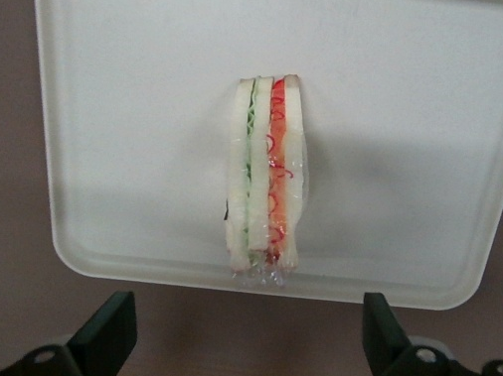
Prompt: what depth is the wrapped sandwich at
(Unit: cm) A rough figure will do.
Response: approx. 26cm

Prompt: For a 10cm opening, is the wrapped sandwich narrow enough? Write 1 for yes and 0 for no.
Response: 1

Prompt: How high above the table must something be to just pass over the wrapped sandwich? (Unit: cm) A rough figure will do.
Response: approx. 7cm

